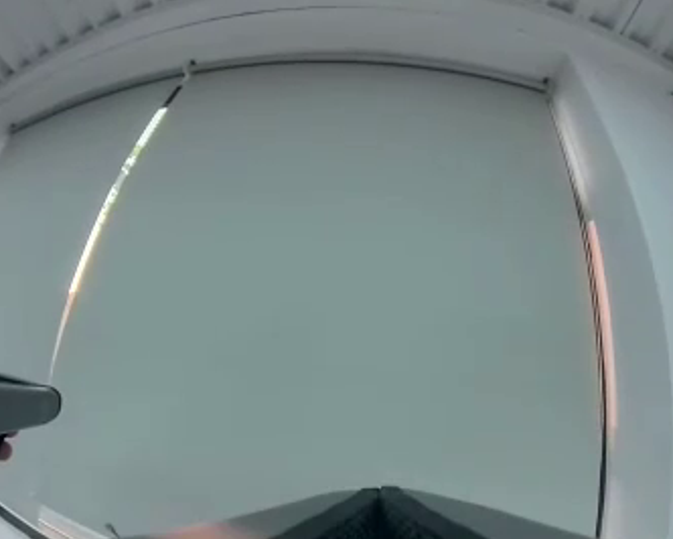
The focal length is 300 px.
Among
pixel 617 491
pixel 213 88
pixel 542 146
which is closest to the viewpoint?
pixel 617 491

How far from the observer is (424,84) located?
4.122ft

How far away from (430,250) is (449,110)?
68.6cm

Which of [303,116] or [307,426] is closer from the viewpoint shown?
[307,426]

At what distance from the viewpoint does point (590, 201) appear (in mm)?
897

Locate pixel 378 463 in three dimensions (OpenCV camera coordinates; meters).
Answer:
(0.091, 0.457, 0.626)

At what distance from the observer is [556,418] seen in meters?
0.62

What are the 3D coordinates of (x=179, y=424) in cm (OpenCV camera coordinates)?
(-42.9, 38.8, 70.9)

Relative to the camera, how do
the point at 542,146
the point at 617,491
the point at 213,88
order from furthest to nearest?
the point at 213,88 > the point at 542,146 > the point at 617,491

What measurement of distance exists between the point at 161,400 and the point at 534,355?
3.410 feet

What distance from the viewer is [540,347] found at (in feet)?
2.35

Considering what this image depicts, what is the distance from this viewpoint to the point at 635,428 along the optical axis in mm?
501

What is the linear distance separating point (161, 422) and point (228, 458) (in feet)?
0.72

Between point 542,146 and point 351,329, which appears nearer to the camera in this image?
point 351,329

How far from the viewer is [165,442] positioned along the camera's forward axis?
2.265 ft

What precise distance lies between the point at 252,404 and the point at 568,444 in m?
0.86

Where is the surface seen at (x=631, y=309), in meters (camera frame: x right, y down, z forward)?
(0.826, 0.070, 0.632)

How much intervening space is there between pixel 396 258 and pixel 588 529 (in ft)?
3.19

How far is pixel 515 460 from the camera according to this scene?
0.59m

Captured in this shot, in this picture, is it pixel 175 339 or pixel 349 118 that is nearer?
pixel 175 339

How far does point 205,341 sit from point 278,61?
133.7 centimetres

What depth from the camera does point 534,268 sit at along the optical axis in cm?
82.7

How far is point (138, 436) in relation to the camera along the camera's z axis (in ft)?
2.31
